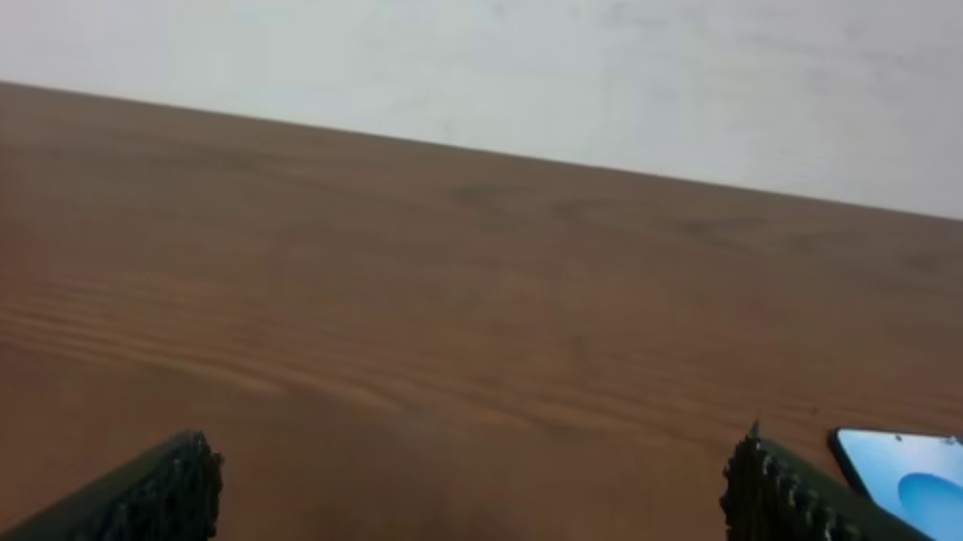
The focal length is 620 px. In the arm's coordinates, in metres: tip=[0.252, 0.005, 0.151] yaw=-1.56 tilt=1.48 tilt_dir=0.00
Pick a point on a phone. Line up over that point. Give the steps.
Phone: at (918, 473)
Going straight down, the gripper lands: below the picture
Error right in the picture ≈ 0.245 m
Error up in the picture ≈ 0.143 m
Picture right, in the arm's axes = (cos(yaw), sin(yaw)) = (cos(-1.56), sin(-1.56)) = (0.011, -1.000)
Picture up, in the arm's axes = (-sin(yaw), cos(yaw)) = (1.000, 0.011)
Move = error right × picture right + error up × picture up = 0.245 × (0.011, -1.000) + 0.143 × (1.000, 0.011) = (0.146, -0.243) m
Goal = tip + move = (0.252, 0.005) + (0.146, -0.243) = (0.398, -0.238) m
Length of the move = √(0.146² + (-0.243)²) = 0.283 m
Lined up before the move (within 0.02 m)? 0.283 ≥ 0.02, so no
